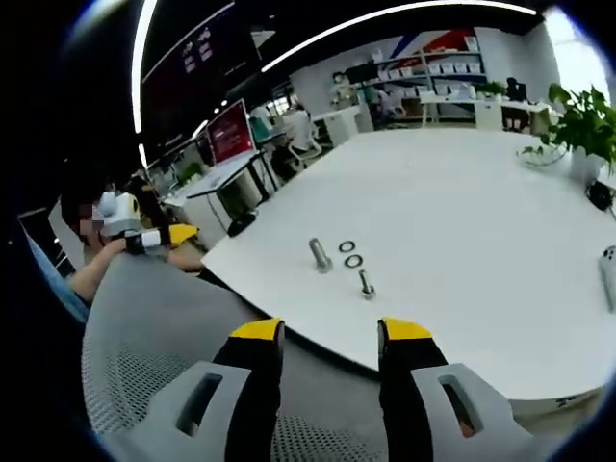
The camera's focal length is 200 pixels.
Prompt: For this image, is the camera closer to the surface at (380, 117) or not, when compared with the surface at (223, 213)?
Response: no

Prompt: What is the distance between the camera and the surface at (371, 92)? Use m. A rough figure will do. Reply in plain English.
Response: By my estimate, the surface at (371, 92) is 3.4 metres from the camera.

Prompt: From the surface at (223, 213), how far is the surface at (380, 117)? Use m. A rough figure will do. Reply in plain English.
Response: Between the surface at (223, 213) and the surface at (380, 117), the distance is 3.7 metres.

Prompt: distance from camera to the surface at (320, 60)? Use m. A rough figure will do. Reply in plain English.
Response: The estimated depth of the surface at (320, 60) from the camera is 3.9 metres.

